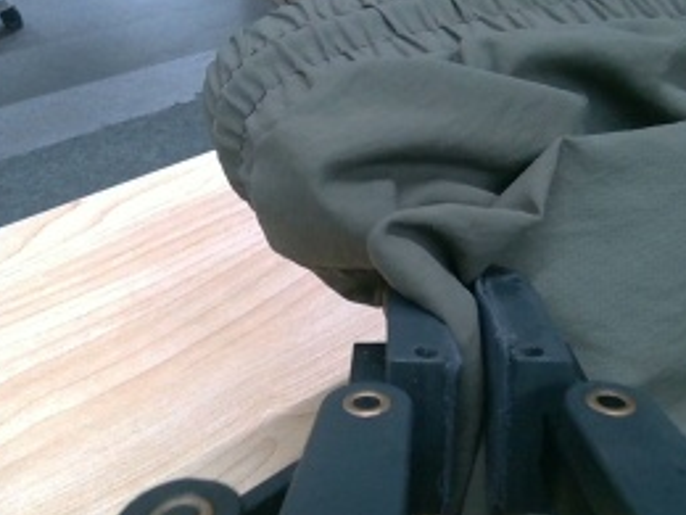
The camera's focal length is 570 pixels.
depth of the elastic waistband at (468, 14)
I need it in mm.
Its depth is about 149 millimetres.
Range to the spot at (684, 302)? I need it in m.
Depth: 0.103 metres.
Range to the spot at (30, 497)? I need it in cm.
The camera is 22.2 centimetres from the spot at (30, 497).
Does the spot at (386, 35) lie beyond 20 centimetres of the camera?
no
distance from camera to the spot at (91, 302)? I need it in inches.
About 11.2 inches.
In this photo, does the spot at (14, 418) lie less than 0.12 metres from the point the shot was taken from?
no
